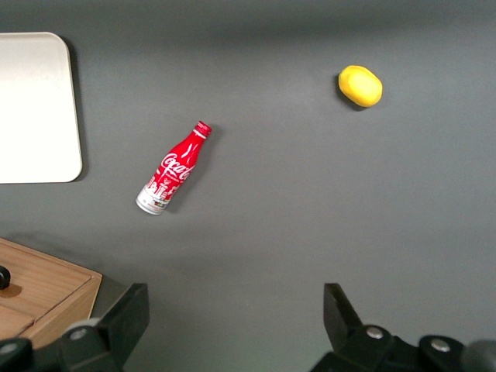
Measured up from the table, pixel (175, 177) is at 5 centimeters.
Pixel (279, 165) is 0 centimeters above the table.
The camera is 56 centimeters above the table.
